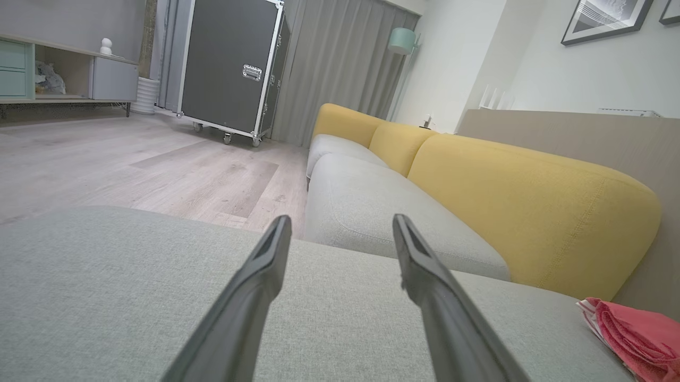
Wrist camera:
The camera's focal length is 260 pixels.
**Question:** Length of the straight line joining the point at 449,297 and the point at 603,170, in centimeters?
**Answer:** 92.9

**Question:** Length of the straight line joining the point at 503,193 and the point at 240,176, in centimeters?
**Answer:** 152.2

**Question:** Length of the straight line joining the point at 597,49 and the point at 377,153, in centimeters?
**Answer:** 157.1

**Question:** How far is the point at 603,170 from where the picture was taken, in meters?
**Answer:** 0.675

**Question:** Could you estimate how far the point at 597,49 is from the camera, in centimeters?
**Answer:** 124.3

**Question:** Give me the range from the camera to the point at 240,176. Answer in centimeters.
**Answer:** 176.2

